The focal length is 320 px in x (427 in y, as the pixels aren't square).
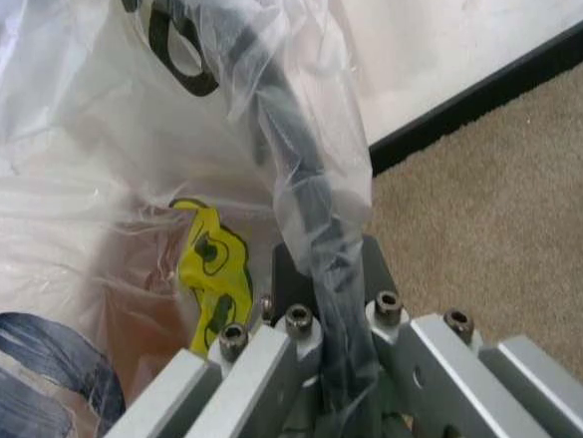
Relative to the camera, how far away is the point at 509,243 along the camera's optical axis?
431 millimetres

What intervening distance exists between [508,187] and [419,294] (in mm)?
173

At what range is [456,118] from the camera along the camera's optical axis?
0.524m

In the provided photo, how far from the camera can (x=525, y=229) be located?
430mm

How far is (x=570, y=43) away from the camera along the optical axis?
482 mm

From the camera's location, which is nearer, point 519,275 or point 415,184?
point 519,275

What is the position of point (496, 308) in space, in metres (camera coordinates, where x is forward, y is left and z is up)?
(0.404, -0.255, -0.084)

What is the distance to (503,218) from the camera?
44.8 centimetres

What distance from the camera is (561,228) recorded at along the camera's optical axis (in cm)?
41.1

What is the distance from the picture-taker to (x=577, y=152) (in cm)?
44.3

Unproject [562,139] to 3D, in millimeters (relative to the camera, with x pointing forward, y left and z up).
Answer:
(459, -378, 83)

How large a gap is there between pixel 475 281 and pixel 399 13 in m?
0.282

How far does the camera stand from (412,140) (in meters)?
0.537

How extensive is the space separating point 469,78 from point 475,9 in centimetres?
7.9

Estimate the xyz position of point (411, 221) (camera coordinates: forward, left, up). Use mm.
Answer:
(505, -185, -4)

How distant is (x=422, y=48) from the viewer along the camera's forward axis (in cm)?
45.8

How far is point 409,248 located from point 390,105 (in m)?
0.166

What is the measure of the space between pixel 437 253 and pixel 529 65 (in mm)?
258

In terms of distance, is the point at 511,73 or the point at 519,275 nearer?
the point at 519,275

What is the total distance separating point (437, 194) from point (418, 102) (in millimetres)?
110

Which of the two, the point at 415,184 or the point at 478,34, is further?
the point at 415,184
